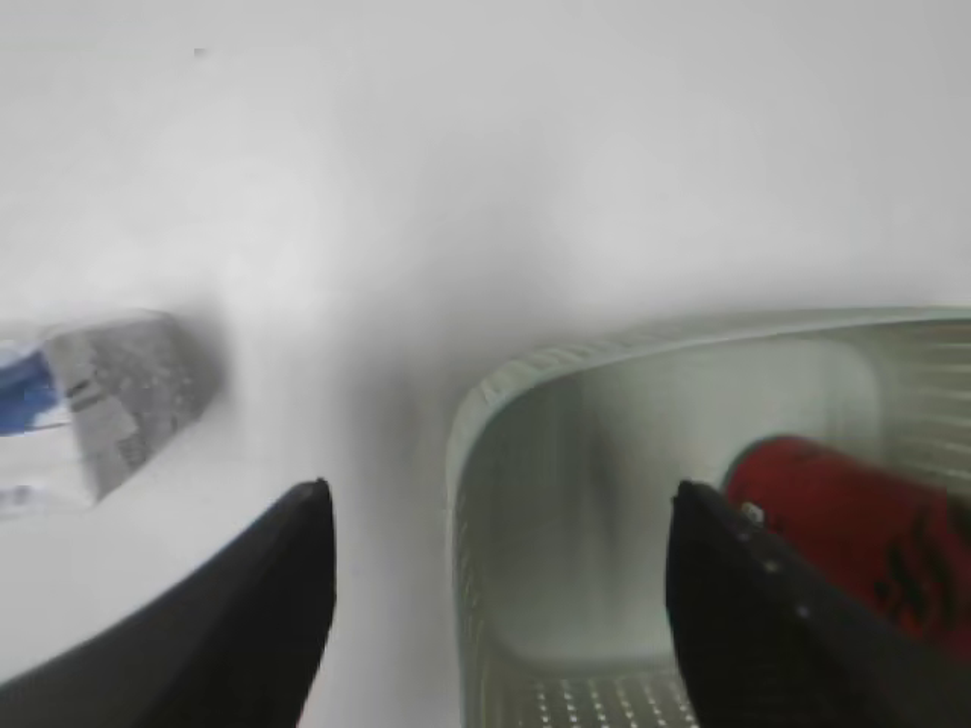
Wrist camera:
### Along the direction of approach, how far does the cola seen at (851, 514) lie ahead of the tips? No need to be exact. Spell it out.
nine centimetres

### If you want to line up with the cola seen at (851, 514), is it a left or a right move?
right

